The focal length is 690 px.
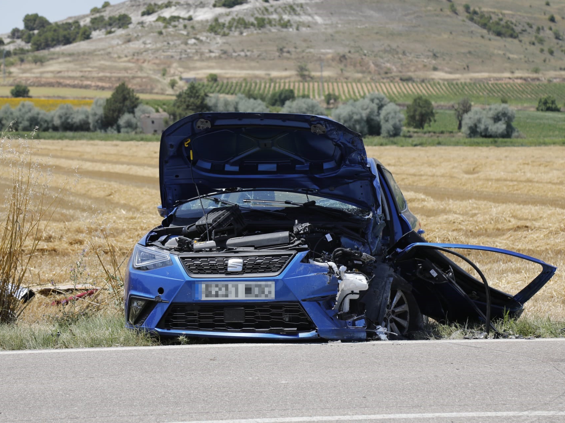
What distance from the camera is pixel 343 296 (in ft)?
17.3

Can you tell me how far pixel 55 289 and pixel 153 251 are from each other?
2988 mm

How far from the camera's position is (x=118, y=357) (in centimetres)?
493

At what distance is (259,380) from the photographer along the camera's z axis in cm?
429

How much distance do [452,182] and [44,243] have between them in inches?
733

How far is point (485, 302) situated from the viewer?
20.7 ft

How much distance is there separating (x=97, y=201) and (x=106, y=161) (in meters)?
19.1

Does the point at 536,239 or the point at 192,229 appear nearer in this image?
the point at 192,229

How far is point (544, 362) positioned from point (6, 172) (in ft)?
91.0

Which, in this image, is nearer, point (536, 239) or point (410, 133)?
point (536, 239)

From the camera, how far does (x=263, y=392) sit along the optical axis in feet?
13.3

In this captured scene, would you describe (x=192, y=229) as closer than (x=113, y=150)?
Yes

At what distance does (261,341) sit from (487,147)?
162 ft

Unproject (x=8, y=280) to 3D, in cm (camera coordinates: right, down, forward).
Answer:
(-261, 66, 658)

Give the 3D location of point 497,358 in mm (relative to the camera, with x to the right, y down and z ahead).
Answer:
(1530, 1045, 4879)

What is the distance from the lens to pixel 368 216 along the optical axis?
21.3ft

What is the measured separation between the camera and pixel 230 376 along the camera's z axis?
4.39m

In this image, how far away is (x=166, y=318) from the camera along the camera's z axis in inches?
208

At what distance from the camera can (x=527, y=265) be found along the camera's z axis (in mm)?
10323

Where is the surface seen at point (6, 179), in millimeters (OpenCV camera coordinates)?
(-11052, -1264, 27636)

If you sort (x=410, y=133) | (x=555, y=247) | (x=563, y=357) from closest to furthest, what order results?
(x=563, y=357) < (x=555, y=247) < (x=410, y=133)

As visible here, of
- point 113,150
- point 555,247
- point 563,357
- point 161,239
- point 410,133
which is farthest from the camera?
point 410,133

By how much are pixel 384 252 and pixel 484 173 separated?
24177mm
